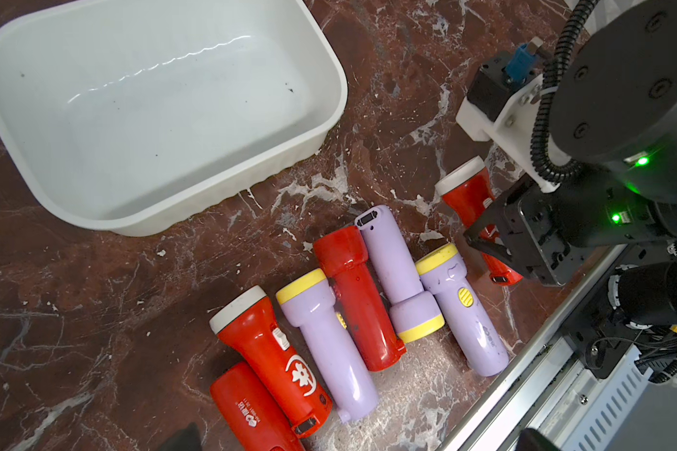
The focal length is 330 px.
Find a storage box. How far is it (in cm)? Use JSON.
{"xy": [215, 194], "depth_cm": 26.5}
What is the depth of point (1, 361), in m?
0.245
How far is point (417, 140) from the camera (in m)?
0.371
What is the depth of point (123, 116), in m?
0.297
